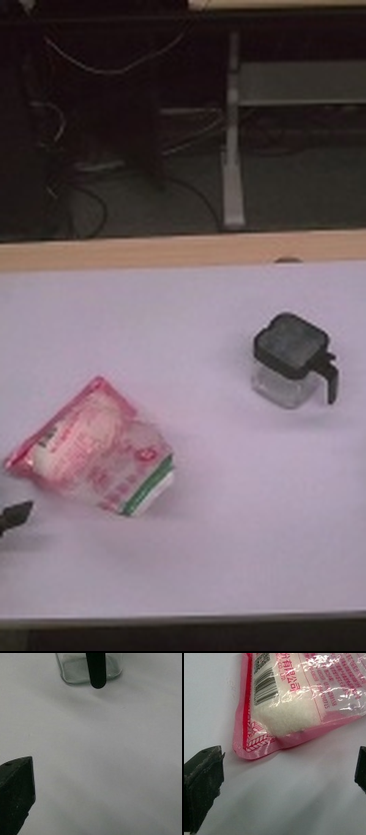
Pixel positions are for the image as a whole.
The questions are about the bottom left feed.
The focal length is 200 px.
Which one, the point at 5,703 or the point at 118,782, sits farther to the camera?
the point at 5,703

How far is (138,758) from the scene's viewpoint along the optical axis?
0.159 m

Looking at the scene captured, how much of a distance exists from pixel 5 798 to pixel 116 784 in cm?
9.1

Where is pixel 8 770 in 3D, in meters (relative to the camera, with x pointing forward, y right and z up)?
(0.078, -0.031, -0.010)

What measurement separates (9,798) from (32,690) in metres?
0.186

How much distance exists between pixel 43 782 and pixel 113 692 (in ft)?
0.410

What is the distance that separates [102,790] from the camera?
144 millimetres

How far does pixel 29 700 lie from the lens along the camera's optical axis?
22.4cm

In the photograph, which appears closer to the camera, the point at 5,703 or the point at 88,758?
the point at 88,758

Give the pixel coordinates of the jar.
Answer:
(73,664)

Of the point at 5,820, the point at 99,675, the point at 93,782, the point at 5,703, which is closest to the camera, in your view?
the point at 5,820

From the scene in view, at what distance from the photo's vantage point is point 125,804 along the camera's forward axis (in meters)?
0.135

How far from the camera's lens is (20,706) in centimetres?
21.8

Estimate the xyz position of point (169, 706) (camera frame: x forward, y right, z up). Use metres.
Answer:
(0.196, 0.079, 0.037)

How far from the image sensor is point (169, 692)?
21.2 cm

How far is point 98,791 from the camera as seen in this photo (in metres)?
0.144

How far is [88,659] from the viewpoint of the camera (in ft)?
0.571

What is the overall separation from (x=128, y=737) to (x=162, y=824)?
0.257 feet
